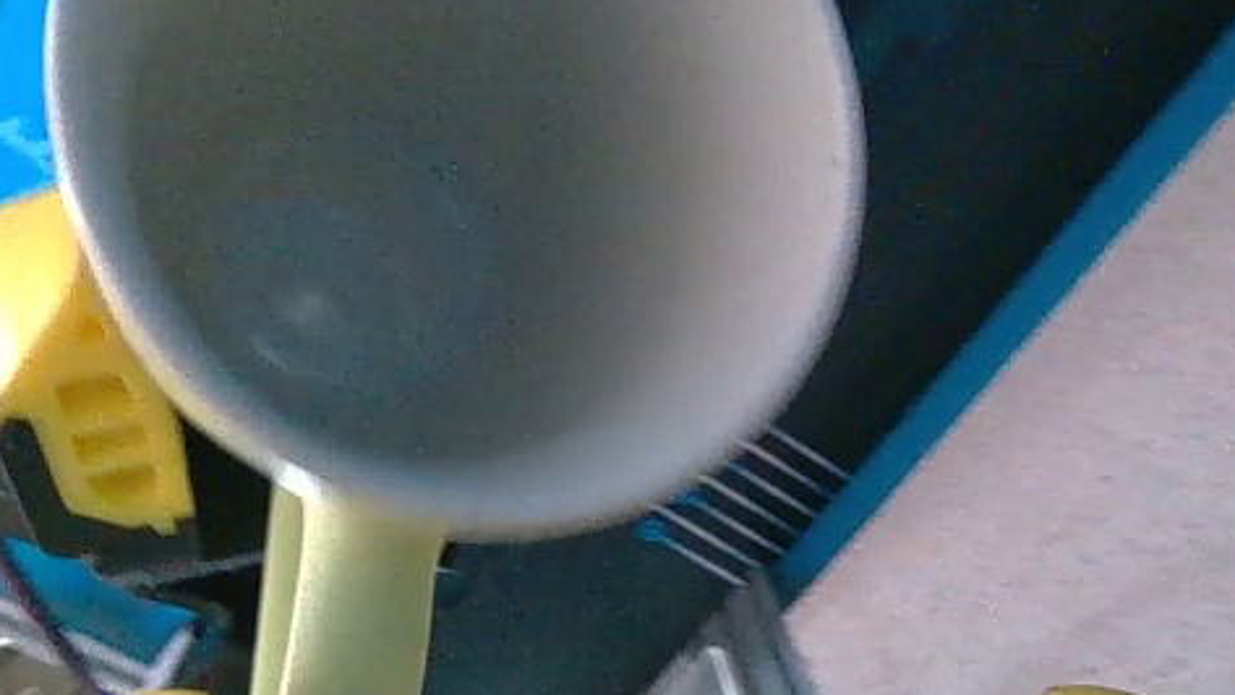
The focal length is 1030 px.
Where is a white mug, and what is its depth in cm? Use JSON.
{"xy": [455, 100], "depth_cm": 13.4}
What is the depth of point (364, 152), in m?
0.13
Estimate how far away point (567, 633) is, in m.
0.75
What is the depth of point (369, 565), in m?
0.10
